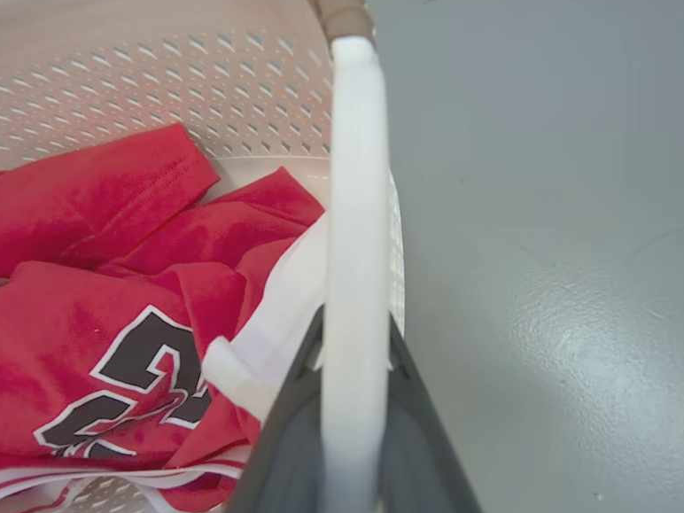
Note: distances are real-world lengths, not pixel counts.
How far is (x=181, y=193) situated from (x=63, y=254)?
6.5 cm

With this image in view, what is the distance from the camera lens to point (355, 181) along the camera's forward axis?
79 millimetres

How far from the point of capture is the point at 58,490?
7.94 inches

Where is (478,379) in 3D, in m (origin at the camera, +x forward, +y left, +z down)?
(0.218, -0.068, 0.062)

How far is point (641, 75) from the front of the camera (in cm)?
21.6

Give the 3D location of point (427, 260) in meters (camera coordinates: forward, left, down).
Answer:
(0.233, -0.045, 0.002)

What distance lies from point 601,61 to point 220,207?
20.5 cm

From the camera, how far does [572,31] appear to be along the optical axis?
0.229 m

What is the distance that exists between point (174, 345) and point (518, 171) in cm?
18.9

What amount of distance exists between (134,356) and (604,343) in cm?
21.7

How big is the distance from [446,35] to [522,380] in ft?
0.622

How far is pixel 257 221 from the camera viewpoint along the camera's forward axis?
8.77 inches

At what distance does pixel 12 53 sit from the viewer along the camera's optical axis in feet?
0.577

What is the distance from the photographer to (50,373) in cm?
18.1

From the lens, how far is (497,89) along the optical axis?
0.237 metres

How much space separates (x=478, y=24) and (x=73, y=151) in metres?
0.233

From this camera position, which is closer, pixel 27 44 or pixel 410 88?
pixel 27 44

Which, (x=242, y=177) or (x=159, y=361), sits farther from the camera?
(x=242, y=177)

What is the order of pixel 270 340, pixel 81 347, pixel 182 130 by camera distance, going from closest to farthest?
pixel 270 340
pixel 81 347
pixel 182 130

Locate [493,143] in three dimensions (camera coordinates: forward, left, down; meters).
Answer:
(0.233, -0.079, -0.059)

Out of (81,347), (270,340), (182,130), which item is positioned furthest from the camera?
(182,130)

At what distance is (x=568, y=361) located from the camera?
20.7 centimetres

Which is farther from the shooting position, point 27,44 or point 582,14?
point 582,14
